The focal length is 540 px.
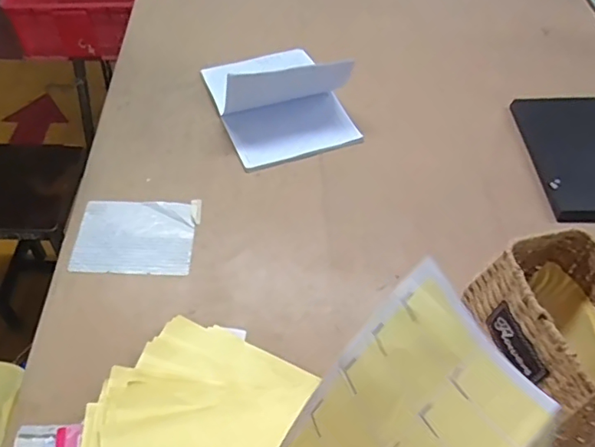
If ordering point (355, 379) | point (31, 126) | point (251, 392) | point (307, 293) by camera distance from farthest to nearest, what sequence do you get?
point (31, 126), point (307, 293), point (251, 392), point (355, 379)

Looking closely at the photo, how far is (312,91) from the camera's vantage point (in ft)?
3.45

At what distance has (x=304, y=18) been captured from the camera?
143.3cm

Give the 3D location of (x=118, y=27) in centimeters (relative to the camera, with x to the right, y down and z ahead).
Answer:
(-50.3, -55.1, 147.2)

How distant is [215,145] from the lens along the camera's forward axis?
1.05 metres

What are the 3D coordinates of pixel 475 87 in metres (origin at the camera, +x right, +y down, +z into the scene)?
(0.384, -0.294, 1.196)

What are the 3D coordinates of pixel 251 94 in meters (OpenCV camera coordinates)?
(-0.089, -0.252, 1.039)

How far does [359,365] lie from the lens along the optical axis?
43.2 centimetres

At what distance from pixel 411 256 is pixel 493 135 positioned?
0.35 metres

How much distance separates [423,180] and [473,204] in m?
0.10

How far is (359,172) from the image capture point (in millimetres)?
1026

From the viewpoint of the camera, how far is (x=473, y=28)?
136.7cm

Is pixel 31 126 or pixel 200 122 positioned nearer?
pixel 200 122

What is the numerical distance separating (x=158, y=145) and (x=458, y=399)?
0.75 metres

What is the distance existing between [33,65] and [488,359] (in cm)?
221.1

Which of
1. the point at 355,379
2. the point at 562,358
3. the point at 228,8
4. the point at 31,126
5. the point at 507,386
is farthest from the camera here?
the point at 31,126

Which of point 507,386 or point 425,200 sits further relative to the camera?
point 425,200

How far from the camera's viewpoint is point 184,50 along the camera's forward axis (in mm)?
1244

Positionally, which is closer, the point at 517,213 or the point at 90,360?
the point at 90,360

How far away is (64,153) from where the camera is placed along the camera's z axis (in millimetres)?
1358

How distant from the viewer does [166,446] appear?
669 mm

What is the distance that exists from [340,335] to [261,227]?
24.0 centimetres

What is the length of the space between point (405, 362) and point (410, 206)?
53.9cm
